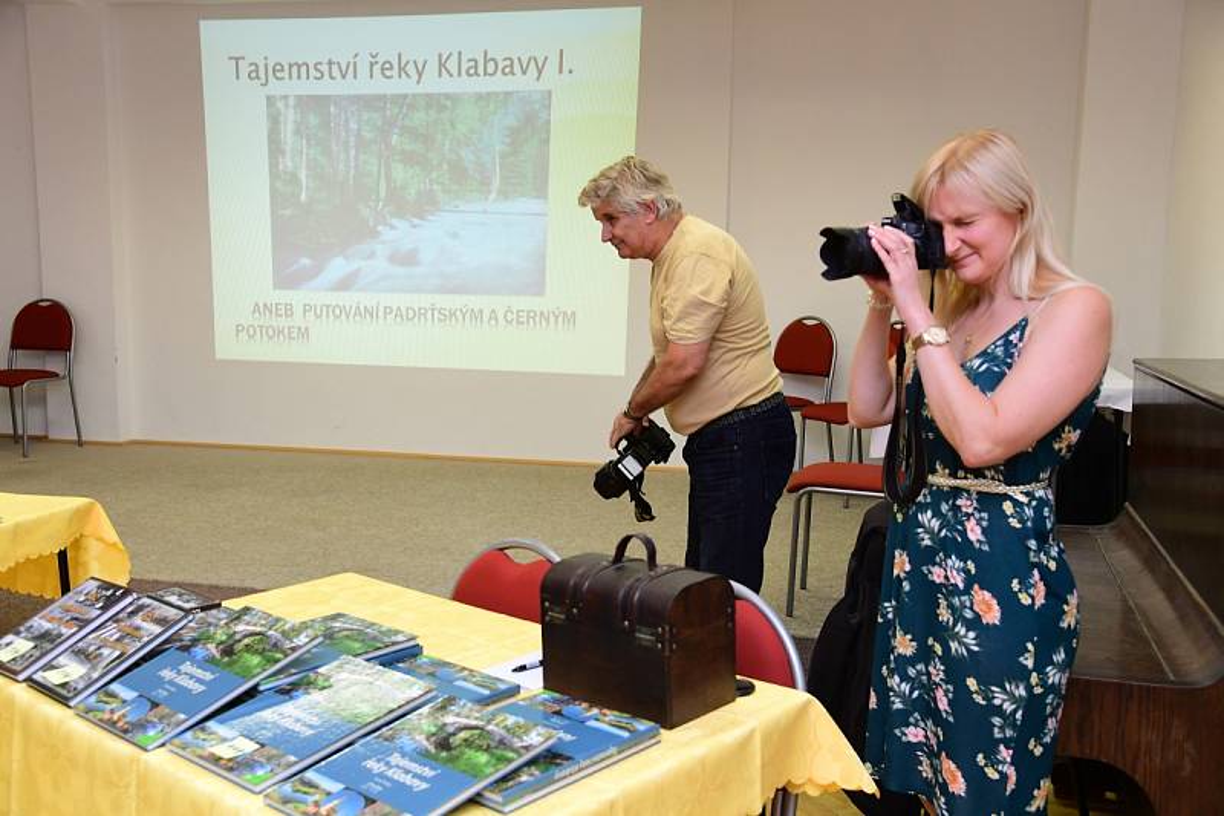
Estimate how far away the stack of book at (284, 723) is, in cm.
119.8
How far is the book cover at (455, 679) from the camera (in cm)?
134.4
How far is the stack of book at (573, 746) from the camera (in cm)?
116.4
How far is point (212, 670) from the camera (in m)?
1.314
